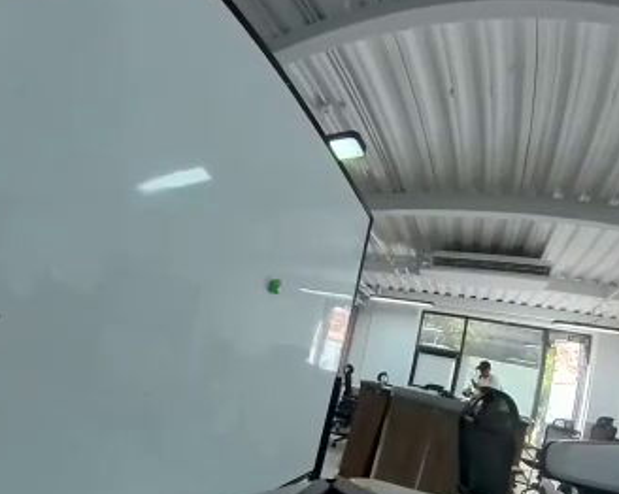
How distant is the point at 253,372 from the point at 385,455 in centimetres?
194.1

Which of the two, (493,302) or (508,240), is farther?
(493,302)

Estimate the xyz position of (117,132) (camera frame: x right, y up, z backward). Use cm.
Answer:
(-22.9, 15.0, -32.5)

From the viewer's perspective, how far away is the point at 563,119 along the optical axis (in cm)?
154.4

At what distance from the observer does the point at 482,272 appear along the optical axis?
308.8 cm

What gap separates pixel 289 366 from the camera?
62.1 cm

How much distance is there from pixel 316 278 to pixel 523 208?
244.3cm

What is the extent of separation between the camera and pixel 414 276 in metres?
4.153

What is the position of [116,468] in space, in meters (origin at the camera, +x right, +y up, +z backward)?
(-0.271, -0.270, -0.264)

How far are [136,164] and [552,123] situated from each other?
7.793 ft

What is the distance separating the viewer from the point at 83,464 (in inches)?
9.14

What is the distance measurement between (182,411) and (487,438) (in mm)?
1143

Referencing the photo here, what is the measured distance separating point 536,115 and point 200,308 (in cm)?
231.1

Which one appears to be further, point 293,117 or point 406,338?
point 406,338

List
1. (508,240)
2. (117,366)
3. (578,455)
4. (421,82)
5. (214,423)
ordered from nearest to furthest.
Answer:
(578,455)
(117,366)
(214,423)
(421,82)
(508,240)

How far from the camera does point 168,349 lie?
36.9cm

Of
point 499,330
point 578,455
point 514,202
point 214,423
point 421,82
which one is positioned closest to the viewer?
point 578,455

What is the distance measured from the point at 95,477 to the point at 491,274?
12.169 feet

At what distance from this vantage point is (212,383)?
16.87 inches

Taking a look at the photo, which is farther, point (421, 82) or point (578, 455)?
point (421, 82)

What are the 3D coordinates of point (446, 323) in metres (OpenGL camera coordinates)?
(2.242, -1.164, -4.219)

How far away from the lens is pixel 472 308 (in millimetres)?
4083

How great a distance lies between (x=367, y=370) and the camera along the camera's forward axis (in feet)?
14.192
